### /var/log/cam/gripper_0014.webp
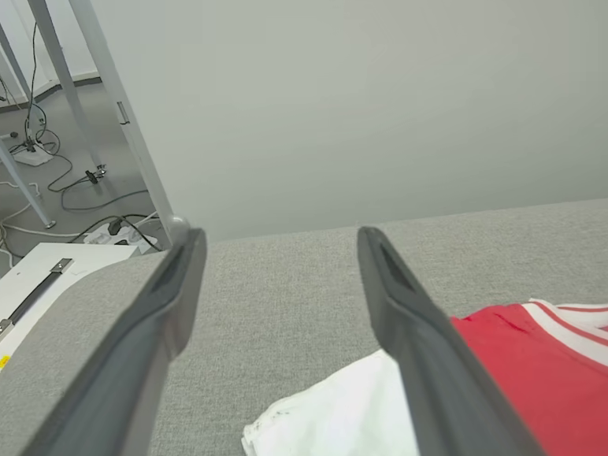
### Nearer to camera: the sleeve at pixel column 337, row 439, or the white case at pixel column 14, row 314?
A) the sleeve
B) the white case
A

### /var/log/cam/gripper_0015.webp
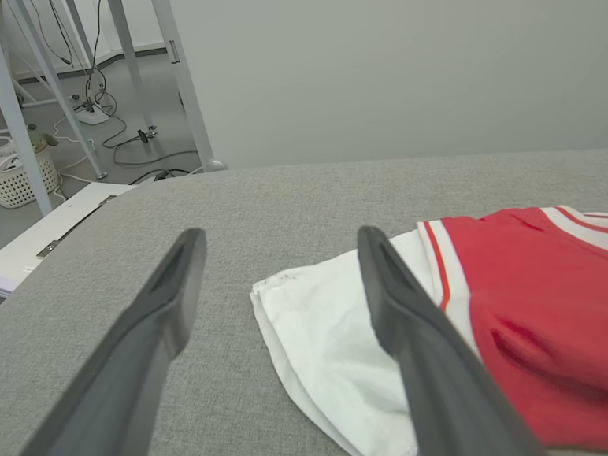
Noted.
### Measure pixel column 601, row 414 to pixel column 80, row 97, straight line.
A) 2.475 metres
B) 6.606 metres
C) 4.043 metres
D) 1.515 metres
A

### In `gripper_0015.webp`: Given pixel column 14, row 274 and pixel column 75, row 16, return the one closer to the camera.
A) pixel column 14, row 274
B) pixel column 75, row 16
A

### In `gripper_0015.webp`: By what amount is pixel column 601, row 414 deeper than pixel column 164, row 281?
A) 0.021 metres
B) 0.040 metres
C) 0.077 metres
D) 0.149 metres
C

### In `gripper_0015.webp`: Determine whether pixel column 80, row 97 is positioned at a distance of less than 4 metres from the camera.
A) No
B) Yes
B

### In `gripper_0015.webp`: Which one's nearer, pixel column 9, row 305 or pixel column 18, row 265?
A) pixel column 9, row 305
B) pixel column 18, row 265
A

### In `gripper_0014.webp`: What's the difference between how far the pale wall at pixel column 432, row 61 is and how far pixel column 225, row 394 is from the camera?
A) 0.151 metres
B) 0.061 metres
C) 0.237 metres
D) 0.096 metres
C

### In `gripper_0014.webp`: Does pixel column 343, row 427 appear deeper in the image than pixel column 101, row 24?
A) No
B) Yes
A

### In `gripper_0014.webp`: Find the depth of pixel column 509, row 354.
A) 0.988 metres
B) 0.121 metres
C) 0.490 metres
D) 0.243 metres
D

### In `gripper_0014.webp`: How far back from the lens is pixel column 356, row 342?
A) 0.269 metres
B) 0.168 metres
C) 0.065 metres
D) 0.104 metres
A

